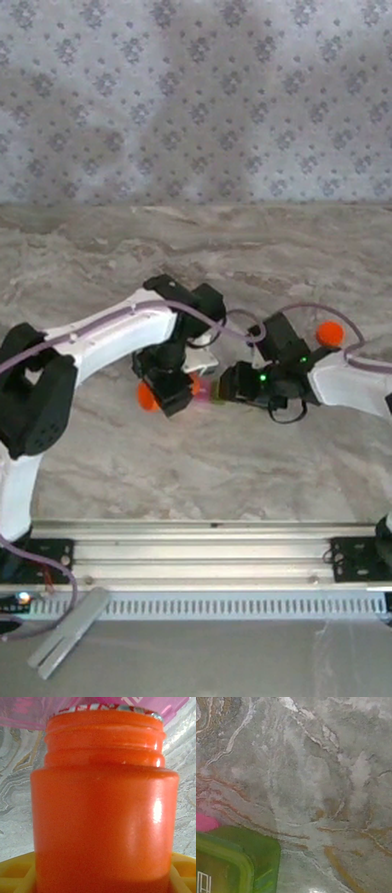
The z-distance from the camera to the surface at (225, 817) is 11.9 centimeters.
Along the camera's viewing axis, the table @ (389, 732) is 8.6 centimeters out.
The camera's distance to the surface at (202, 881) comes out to 9.5 centimeters.
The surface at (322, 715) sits 9.4 centimeters from the camera.
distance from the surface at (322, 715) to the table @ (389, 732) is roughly 2.1 centimeters
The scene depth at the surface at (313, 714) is 9.5 centimeters.
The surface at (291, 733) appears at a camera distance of 10.0 centimeters.
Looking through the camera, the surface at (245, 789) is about 11.2 centimeters away.
